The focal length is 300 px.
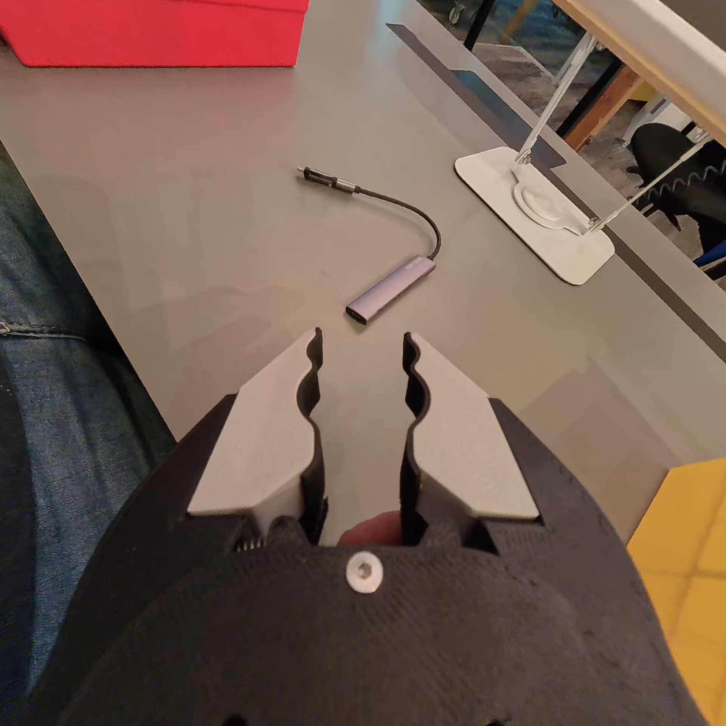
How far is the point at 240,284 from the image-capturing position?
0.23m

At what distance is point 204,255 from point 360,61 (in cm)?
43.2

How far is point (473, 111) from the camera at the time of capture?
493 millimetres

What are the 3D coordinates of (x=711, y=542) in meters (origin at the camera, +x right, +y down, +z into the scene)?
(0.215, 0.110, 0.188)

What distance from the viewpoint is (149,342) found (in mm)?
189

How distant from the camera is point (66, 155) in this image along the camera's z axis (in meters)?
0.23

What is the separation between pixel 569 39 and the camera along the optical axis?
4.04 m

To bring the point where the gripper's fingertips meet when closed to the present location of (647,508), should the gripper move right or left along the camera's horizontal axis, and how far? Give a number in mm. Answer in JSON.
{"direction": "right", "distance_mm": 239}

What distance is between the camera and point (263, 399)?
0.09 m

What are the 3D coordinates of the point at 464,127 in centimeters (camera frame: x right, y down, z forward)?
(15.3, -35.3, 45.8)

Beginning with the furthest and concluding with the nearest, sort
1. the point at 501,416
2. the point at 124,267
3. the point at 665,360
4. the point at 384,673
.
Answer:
the point at 665,360, the point at 124,267, the point at 501,416, the point at 384,673

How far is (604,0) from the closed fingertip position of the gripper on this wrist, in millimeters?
376

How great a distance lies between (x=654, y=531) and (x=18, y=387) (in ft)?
1.46

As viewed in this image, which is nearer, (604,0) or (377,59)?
(604,0)

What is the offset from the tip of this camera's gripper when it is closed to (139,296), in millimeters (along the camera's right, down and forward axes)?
(-147, -29, 47)

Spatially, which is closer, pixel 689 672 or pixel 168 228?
pixel 689 672

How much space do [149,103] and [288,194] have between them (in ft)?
0.48

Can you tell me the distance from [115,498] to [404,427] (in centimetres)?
18.9

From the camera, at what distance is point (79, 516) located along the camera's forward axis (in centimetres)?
17.5

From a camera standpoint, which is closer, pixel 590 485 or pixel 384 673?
pixel 384 673

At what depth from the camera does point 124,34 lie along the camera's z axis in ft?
0.87

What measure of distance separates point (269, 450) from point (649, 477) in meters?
0.35

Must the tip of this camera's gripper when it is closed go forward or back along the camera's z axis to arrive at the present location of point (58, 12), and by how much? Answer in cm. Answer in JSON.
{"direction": "forward", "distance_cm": 8.2}

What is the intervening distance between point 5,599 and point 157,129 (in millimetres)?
338

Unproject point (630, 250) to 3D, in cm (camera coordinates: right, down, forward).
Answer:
(40.0, -16.8, 45.6)

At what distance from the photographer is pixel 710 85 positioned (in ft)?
0.79

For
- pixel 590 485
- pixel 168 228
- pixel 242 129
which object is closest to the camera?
pixel 168 228
